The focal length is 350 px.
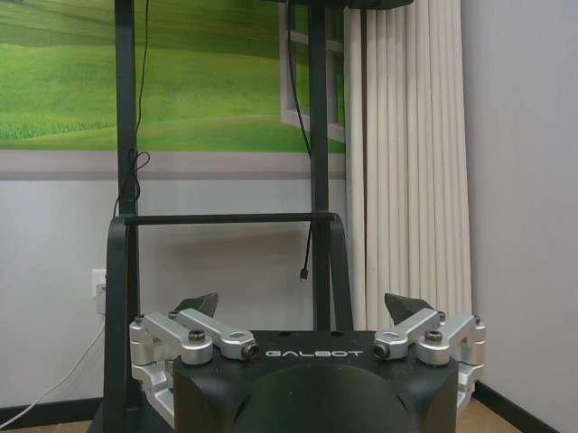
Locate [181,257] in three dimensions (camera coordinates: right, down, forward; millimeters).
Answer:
(-317, 114, 1073)

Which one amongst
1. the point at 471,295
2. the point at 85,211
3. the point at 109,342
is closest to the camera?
the point at 109,342

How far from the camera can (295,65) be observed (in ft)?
3.660

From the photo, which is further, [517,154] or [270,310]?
[270,310]

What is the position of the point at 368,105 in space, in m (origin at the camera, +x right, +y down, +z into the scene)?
(0.239, -0.330, 1.020)

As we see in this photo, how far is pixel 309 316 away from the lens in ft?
3.773

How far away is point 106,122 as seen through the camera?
1.022 m

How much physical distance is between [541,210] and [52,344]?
1372mm

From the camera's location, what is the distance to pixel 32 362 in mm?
1002

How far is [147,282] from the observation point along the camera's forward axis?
41.66 inches

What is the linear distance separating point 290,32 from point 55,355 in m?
1.204

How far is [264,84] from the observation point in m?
1.103

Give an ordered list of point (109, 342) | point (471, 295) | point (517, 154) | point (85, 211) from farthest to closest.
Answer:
point (471, 295), point (85, 211), point (517, 154), point (109, 342)

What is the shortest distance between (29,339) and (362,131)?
113.1cm

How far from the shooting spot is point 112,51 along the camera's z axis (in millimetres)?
1020

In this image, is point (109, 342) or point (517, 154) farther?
point (517, 154)

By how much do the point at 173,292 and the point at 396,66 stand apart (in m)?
0.948

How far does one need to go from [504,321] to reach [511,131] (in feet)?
1.757

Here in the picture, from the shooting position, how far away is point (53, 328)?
101.1 cm

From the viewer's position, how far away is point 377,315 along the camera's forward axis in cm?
102.1

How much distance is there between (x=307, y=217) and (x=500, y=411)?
2.665ft

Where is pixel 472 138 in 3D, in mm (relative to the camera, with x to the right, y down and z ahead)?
(582, -254, 1091)
